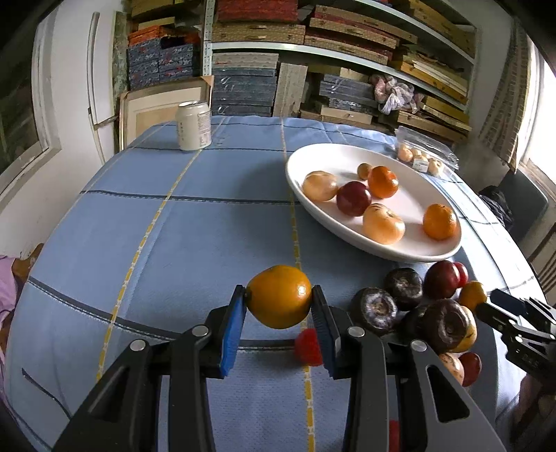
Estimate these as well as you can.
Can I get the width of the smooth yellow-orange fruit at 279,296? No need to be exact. From the image, the width of the smooth yellow-orange fruit at 279,296 is estimated at 4 cm.
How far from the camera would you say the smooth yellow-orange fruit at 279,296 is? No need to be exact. Seen from the camera, the smooth yellow-orange fruit at 279,296 lies at a depth of 11 cm.
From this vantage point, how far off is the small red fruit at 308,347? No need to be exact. Along the camera's viewing axis, the small red fruit at 308,347 is 12 cm out.
